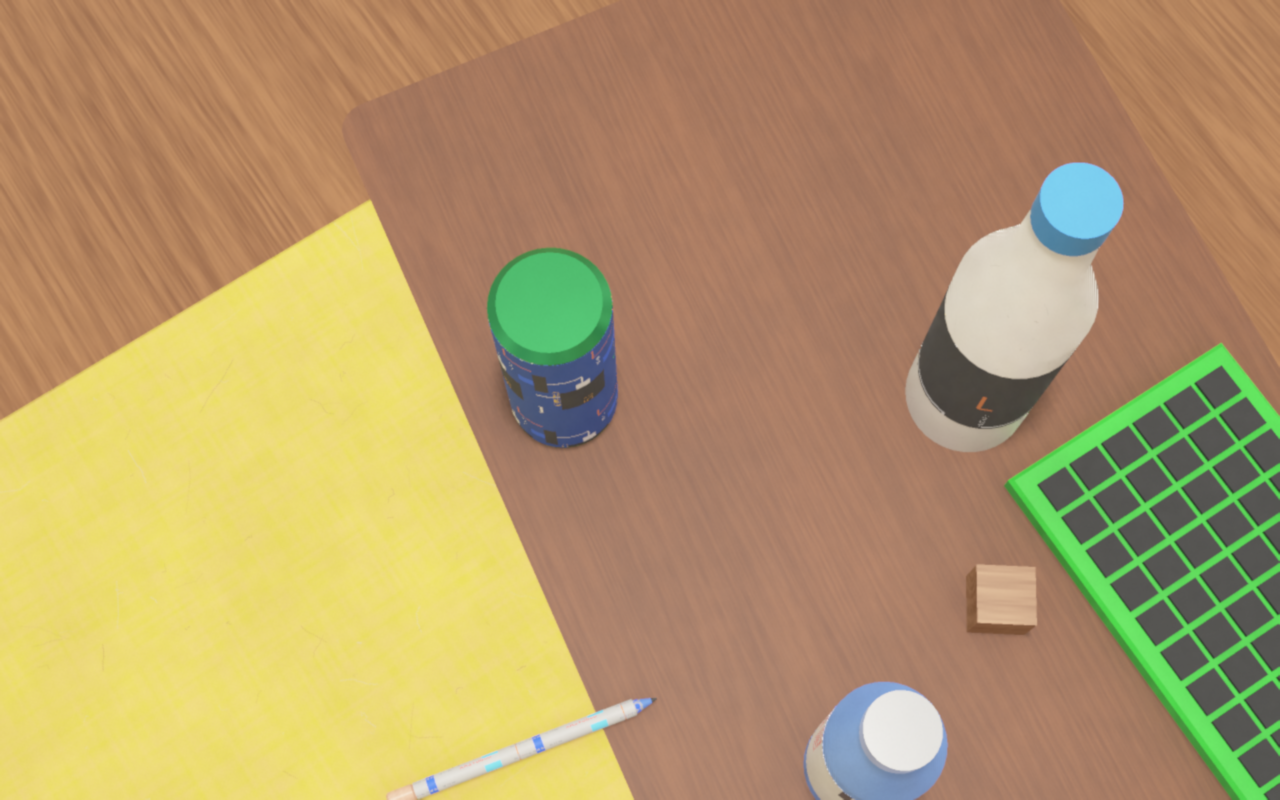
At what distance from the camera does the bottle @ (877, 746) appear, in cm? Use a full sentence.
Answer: The distance between the lens and the bottle @ (877, 746) is 62.7 cm.
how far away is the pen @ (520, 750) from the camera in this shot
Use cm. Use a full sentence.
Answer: The camera is separated from the pen @ (520, 750) by 76.5 cm.
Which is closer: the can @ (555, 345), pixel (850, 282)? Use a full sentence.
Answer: From the camera's viewpoint, the closer of the can @ (555, 345) and pixel (850, 282) is the can @ (555, 345).
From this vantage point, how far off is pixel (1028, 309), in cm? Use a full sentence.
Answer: Measured from the camera, pixel (1028, 309) is 65.9 cm away.
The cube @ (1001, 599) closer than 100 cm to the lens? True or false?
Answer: True
